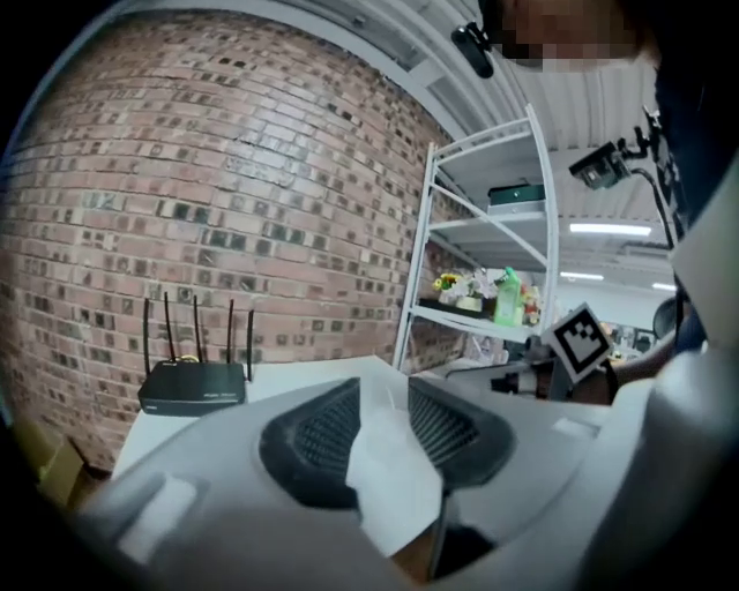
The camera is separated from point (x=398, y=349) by 32.2 inches.
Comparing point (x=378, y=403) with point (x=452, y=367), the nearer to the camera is point (x=378, y=403).
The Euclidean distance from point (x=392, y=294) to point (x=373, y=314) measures 5.3 inches.
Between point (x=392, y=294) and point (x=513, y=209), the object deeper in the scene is point (x=392, y=294).
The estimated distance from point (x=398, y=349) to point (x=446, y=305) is 12.2 inches.
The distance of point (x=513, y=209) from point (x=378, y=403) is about 32.7 inches.
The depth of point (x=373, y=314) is 30.4 inches.
